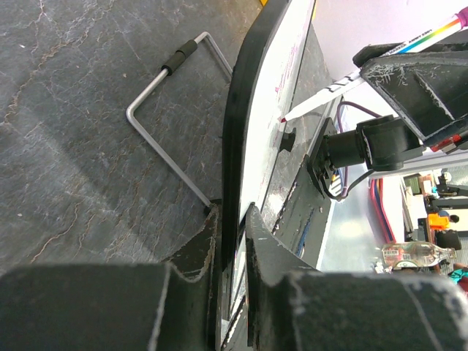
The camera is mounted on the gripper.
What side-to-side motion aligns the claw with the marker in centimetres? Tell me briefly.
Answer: Maybe 13.7 cm to the right.
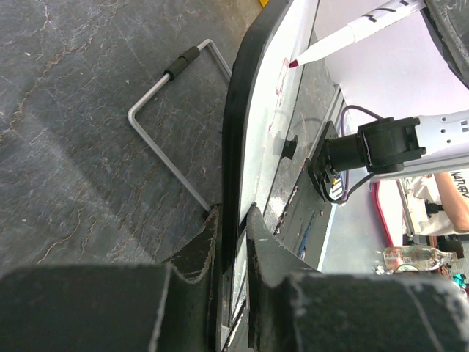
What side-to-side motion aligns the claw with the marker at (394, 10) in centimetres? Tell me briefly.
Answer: Maybe 7.6 cm to the right.
